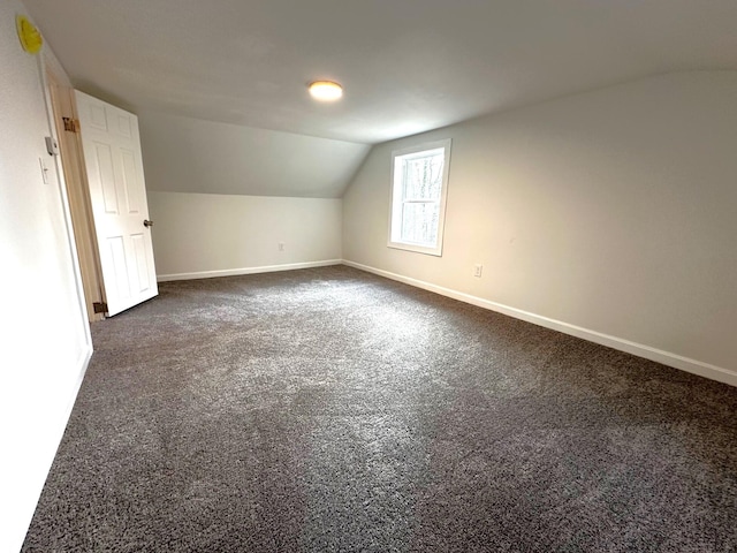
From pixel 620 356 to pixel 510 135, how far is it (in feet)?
7.04

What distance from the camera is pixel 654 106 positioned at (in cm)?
216

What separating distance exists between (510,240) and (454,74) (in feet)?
5.37

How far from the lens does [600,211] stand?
2.49m

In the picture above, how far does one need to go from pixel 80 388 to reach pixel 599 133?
13.0 feet

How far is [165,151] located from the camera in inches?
144

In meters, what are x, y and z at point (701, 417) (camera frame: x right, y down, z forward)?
(1.81, 0.76, 1.69)

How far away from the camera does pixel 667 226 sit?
2.18 metres

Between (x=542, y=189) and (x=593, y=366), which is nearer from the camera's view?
(x=593, y=366)

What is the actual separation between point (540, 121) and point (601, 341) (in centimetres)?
197

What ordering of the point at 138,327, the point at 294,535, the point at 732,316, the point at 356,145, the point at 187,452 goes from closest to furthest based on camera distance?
the point at 294,535
the point at 187,452
the point at 732,316
the point at 138,327
the point at 356,145

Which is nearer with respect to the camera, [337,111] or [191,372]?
[191,372]

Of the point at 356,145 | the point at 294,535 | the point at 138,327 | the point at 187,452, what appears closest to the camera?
the point at 294,535

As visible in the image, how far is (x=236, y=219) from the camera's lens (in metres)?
4.66

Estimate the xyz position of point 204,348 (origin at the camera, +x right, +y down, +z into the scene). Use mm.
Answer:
(-1243, 545, 2357)

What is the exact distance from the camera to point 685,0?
4.35ft

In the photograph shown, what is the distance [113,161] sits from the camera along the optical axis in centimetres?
292

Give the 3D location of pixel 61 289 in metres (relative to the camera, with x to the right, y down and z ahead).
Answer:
(-1.77, 0.08, 1.79)

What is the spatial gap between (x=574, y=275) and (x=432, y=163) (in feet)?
7.41

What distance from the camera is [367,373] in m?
2.05

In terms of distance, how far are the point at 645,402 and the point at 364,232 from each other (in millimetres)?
4004

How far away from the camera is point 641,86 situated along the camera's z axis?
7.20ft
